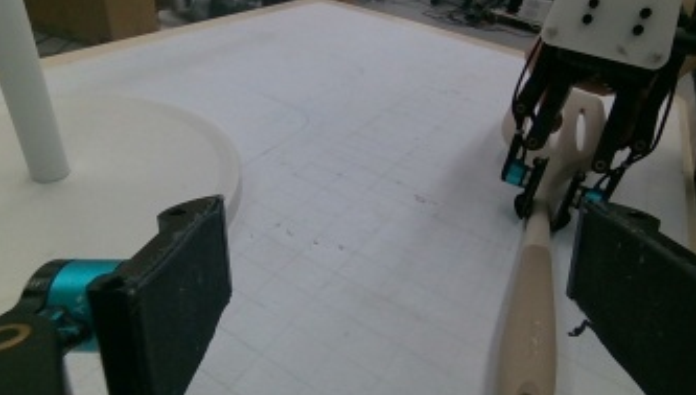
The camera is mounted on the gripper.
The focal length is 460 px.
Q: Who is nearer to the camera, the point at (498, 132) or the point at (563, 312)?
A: point at (563, 312)
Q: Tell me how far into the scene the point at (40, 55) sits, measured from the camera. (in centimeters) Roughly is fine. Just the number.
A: 196
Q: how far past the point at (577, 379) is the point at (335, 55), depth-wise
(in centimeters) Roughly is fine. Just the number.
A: 31
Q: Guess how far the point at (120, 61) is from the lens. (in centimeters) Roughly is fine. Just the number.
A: 42
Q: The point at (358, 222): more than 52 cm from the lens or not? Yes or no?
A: no
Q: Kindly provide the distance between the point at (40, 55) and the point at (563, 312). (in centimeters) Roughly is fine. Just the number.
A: 235
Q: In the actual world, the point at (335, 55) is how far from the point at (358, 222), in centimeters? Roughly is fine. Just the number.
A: 29
